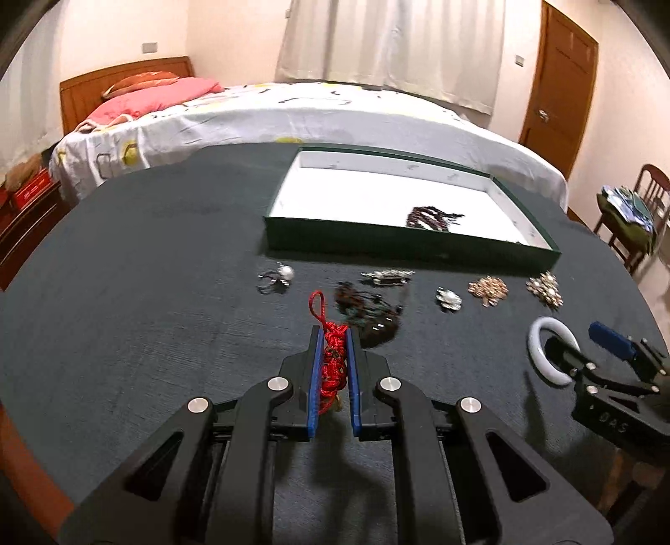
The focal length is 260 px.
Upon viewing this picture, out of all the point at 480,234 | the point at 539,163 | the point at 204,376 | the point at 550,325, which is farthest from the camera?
the point at 539,163

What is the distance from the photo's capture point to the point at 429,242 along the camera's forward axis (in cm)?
21.6

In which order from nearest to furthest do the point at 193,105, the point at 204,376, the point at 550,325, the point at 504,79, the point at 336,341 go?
the point at 336,341, the point at 204,376, the point at 550,325, the point at 193,105, the point at 504,79

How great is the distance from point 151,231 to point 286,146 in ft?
1.22

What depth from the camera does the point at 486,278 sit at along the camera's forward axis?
21.5 centimetres

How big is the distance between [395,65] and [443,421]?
204.2cm

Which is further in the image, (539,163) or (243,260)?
(539,163)

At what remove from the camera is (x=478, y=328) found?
0.591ft

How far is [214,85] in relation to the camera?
1163 millimetres

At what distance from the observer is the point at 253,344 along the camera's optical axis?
15.9cm

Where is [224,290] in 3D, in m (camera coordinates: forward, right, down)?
(0.189, -0.087, 0.015)

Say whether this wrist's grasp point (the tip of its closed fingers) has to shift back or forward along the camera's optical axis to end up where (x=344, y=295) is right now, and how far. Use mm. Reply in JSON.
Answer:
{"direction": "forward", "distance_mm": 58}

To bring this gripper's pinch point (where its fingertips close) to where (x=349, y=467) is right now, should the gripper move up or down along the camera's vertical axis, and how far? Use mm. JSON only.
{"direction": "down", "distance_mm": 69}

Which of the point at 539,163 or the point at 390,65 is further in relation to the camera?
the point at 390,65

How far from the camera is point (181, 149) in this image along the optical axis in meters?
0.57

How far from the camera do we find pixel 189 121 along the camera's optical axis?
0.55 meters

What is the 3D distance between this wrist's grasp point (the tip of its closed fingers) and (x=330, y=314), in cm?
5.2

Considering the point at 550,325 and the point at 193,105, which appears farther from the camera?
the point at 193,105

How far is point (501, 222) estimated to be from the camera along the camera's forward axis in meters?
0.31

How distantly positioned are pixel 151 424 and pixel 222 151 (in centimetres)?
52.8

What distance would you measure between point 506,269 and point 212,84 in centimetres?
174.2

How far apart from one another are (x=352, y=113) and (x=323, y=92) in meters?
0.58

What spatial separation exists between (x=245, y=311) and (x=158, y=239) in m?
0.15

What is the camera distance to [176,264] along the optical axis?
0.20 meters

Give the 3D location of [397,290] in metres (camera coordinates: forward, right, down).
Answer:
(0.204, 0.050, 0.016)

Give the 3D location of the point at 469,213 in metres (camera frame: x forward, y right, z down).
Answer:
(0.316, 0.184, -0.079)

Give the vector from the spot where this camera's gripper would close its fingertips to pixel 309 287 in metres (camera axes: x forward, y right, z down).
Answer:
(0.069, -0.020, -0.022)
